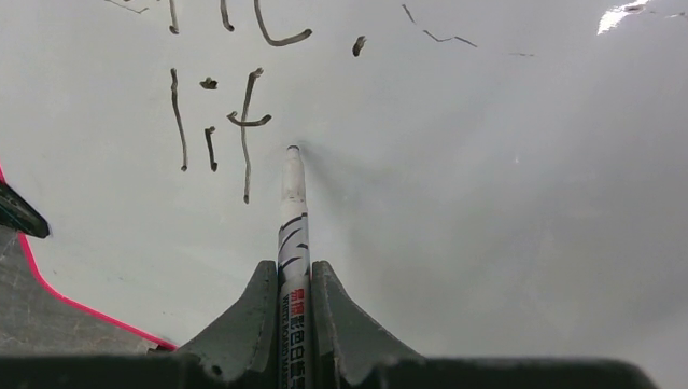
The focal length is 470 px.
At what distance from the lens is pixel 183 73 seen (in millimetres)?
177

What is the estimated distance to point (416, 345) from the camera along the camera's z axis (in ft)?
0.752

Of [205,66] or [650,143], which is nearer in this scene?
[650,143]

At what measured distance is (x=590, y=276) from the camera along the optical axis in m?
0.178

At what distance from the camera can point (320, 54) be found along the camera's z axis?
15.8 centimetres

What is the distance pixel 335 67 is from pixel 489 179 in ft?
0.215

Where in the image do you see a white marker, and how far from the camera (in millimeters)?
(292, 237), 136 millimeters

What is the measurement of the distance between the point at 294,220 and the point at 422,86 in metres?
0.060

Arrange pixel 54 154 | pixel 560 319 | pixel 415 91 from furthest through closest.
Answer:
1. pixel 54 154
2. pixel 560 319
3. pixel 415 91

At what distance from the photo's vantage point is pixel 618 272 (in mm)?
174

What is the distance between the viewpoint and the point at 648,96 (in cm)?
14.0

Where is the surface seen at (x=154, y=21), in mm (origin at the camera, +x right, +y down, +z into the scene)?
(-70, -64, 169)

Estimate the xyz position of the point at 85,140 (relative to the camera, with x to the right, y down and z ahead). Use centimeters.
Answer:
(-12.4, -2.6, 21.4)

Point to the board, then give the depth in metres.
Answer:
(494, 172), 0.165 metres

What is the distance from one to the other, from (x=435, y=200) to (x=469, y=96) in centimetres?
4.2

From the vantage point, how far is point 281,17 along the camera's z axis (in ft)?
0.509

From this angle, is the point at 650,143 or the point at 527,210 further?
the point at 527,210

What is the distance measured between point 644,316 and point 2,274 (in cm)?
40.7

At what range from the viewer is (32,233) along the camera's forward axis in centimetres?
26.5
